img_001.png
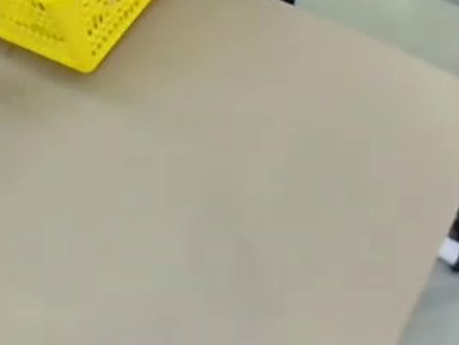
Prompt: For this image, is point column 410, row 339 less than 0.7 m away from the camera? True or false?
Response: false

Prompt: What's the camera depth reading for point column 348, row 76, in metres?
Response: 0.740

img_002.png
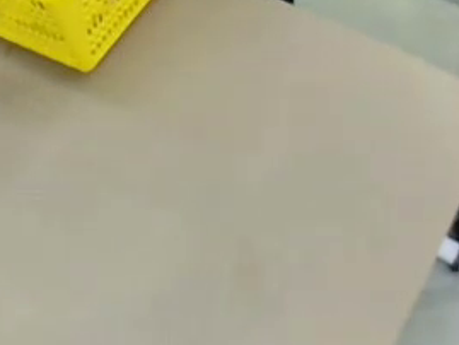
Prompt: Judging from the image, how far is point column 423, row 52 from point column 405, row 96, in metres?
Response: 1.307

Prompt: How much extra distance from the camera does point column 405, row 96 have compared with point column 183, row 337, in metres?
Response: 0.127

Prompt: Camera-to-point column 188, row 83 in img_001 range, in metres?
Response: 0.743

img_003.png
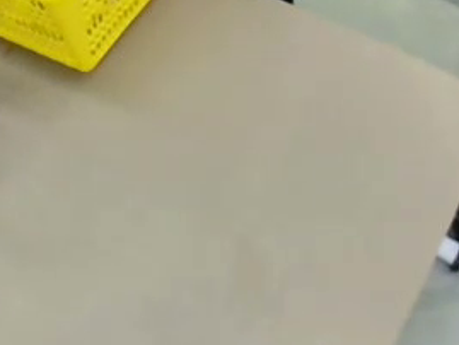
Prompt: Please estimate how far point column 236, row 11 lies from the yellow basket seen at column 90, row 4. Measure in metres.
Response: 0.217

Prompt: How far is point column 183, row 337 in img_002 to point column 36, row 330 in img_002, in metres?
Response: 0.153

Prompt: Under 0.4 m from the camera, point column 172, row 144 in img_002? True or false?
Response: false

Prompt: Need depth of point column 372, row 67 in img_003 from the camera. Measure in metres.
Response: 0.746

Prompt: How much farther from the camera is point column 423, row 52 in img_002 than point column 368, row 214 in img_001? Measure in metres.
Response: 1.271

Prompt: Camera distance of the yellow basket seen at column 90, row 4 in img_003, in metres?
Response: 0.649

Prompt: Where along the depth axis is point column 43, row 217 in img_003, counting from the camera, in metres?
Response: 0.663

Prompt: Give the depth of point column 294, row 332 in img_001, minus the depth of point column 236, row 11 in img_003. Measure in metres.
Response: -0.196

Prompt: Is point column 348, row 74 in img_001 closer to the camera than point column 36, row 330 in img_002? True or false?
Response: false

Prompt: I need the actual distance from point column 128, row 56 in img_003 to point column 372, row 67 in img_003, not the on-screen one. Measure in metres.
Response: 0.303

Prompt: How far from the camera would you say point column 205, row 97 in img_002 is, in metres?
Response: 0.731

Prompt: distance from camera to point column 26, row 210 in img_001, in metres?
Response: 0.669

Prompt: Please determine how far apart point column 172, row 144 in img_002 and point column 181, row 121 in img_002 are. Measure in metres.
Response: 0.031

